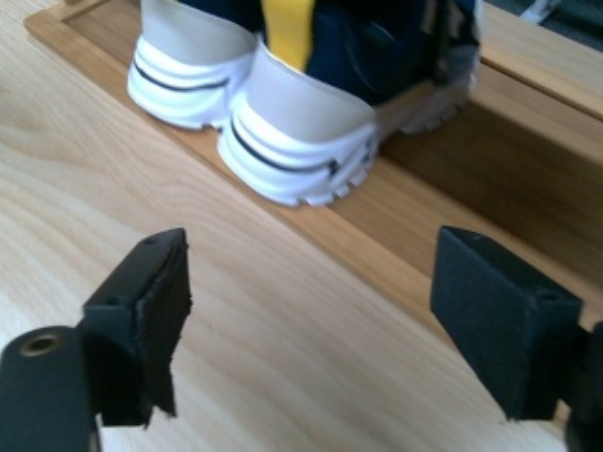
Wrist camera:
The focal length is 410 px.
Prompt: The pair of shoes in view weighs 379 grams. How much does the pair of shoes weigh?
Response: 379 grams

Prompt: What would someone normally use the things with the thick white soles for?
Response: Wearing on the feet

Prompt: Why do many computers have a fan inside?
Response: The fan moves air to keep the parts from overheating.

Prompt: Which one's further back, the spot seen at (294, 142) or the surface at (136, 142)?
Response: the surface at (136, 142)

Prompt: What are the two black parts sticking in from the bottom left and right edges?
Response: Gripper fingers

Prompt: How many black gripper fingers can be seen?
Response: There are two black gripper fingers.

